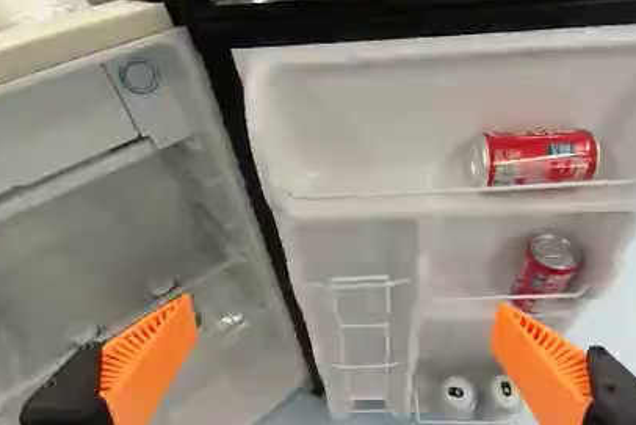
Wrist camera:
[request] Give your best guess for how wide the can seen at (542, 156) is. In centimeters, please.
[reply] Approximately 4.7 centimeters.
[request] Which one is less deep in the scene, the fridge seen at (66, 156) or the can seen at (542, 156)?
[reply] The can.
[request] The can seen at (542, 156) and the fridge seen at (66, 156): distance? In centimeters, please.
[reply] Approximately 47.6 centimeters.
